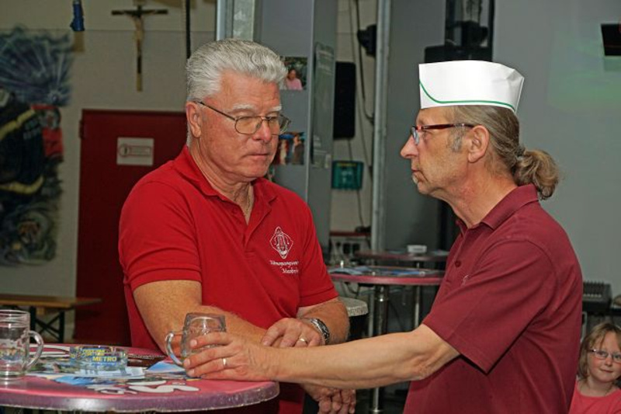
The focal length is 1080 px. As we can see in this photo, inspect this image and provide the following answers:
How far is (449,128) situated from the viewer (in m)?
2.47

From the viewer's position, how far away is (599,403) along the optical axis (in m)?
4.80

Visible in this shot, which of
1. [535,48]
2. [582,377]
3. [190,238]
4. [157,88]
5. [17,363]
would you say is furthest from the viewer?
[157,88]

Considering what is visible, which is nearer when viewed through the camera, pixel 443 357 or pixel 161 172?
pixel 443 357

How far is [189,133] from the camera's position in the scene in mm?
2896

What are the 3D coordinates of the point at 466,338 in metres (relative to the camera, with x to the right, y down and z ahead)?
(0.32, 0.27, 2.21)

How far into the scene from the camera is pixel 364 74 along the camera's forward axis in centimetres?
1089

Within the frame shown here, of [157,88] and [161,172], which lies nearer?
[161,172]

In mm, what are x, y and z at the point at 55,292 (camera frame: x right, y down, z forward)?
(-2590, 867, 11008)

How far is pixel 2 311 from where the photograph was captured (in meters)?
2.46

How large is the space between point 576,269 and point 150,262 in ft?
3.15

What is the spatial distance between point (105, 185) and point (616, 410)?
277 inches

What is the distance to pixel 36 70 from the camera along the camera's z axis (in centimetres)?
1112

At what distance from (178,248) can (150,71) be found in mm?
8452

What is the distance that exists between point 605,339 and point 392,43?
4.95 metres

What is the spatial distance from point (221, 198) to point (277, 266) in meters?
0.23

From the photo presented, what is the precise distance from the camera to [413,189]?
31.0 feet

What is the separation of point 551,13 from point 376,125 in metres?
1.97

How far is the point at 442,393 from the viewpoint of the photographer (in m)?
2.40

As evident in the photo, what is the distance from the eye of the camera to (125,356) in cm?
229

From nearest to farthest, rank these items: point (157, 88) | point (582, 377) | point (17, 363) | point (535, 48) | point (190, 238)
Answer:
point (17, 363) → point (190, 238) → point (582, 377) → point (535, 48) → point (157, 88)

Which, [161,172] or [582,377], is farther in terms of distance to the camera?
[582,377]

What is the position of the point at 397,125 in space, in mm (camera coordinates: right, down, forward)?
(773, -721, 9586)
